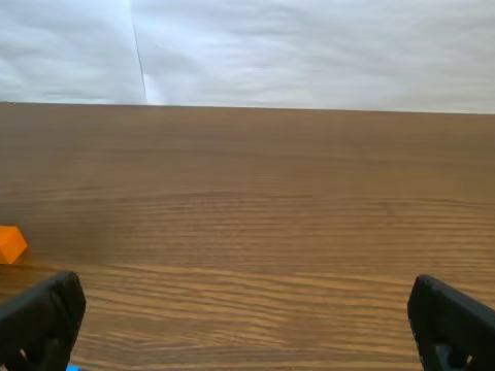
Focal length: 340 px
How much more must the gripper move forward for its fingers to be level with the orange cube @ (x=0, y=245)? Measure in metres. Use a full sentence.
In the pointing direction, the distance still to close between the jaws and the orange cube @ (x=0, y=245) is 0.174 m.
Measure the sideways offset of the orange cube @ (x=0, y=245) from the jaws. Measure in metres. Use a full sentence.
Lining my fingers up with the orange cube @ (x=0, y=245) takes a sideways move of 0.233 m to the left.
